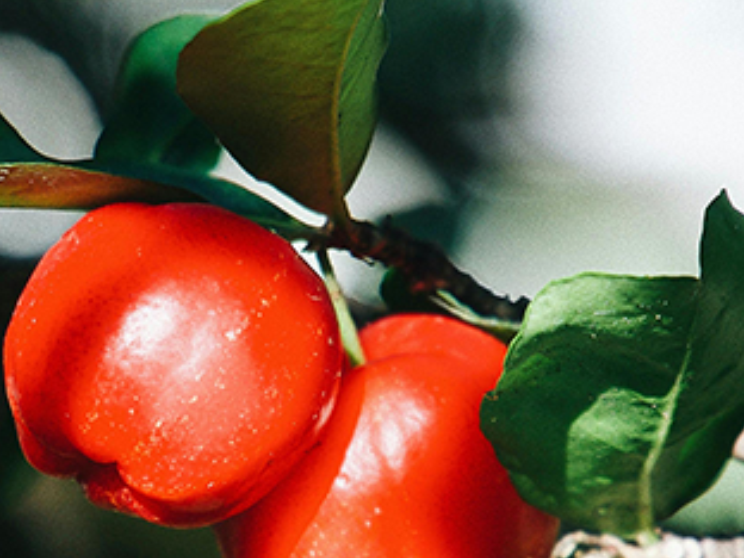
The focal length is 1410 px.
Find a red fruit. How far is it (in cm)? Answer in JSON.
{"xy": [389, 504], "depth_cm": 8.3}
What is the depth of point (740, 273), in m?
0.076
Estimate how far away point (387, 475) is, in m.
0.083
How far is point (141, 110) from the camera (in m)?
0.108
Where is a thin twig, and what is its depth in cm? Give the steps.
Pixel: (420, 268)
Endpoints: (325, 227), (523, 315)
Size in the image = √((523 − 325)² + (315 − 227)²) = 217 px
Physical size ≈ 1.4 cm
Depth = focal length × physical size ÷ size in the image = 1410 × 1.4 ÷ 217 = 9.1 cm
